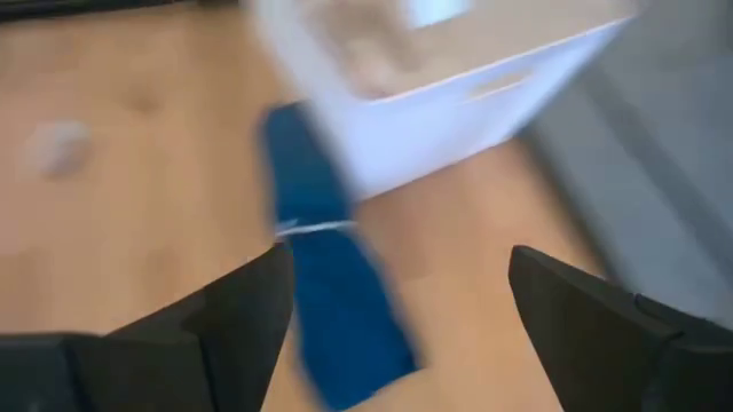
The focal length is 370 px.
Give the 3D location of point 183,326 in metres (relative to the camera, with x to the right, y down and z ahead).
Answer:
(-0.029, 0.020, 0.060)

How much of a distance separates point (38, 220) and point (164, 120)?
0.18 meters

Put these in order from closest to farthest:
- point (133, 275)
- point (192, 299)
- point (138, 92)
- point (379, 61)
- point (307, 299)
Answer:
point (192, 299) < point (379, 61) < point (307, 299) < point (133, 275) < point (138, 92)

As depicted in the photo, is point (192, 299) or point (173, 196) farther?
point (173, 196)

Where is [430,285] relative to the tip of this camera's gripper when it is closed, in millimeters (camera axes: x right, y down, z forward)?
(67, 79, 333)

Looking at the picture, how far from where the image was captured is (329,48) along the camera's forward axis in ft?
0.97

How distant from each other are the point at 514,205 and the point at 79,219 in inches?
21.28

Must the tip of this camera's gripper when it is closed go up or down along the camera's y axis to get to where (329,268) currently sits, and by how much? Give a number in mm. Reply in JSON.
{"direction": "down", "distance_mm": 44}

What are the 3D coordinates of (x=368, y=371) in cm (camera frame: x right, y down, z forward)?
(0.3, 15.7, 34.6)

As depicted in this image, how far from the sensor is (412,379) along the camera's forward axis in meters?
0.40

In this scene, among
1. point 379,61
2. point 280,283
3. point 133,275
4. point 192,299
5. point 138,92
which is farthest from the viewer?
point 138,92

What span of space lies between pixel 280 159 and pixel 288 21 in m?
0.14

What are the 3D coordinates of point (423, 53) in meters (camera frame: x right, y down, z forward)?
(0.047, -0.121, 0.297)

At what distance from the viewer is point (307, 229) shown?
381mm

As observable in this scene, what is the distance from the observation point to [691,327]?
0.203ft

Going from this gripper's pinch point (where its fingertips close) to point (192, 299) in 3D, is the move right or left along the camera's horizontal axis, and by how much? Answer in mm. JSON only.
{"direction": "left", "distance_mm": 43}

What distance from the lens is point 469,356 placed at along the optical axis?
414 millimetres

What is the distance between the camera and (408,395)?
0.39 metres

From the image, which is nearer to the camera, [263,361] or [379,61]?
[263,361]

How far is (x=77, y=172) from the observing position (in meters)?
0.46

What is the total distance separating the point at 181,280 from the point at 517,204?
428 millimetres

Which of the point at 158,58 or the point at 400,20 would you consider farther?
the point at 158,58

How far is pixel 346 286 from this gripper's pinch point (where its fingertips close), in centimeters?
25.8

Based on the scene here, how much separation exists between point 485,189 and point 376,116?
0.27 metres

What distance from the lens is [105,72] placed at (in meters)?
0.52

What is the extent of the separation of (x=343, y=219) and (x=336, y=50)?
16.6 centimetres

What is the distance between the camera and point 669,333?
0.06m
